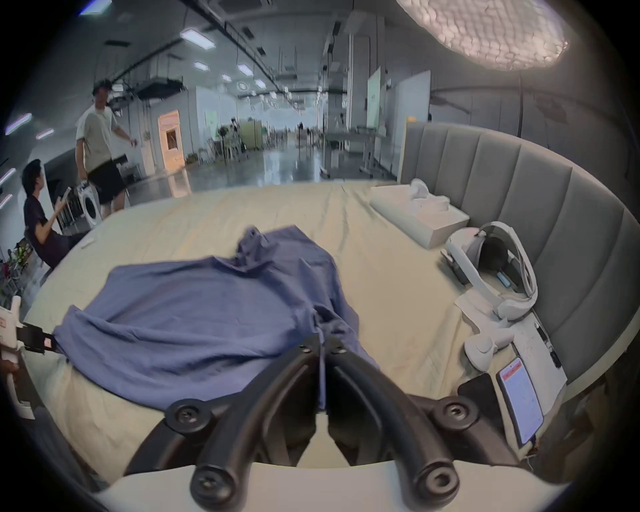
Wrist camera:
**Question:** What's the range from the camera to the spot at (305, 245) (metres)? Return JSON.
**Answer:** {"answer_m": 0.421}

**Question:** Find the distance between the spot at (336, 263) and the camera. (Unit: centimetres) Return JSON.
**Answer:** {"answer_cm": 39.6}

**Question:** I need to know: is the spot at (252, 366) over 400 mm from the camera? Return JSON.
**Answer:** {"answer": false}

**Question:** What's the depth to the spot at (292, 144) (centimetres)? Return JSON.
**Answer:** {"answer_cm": 581.4}

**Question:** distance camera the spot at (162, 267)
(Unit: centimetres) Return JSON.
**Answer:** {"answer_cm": 35.9}

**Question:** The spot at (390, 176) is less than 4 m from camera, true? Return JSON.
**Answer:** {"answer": true}

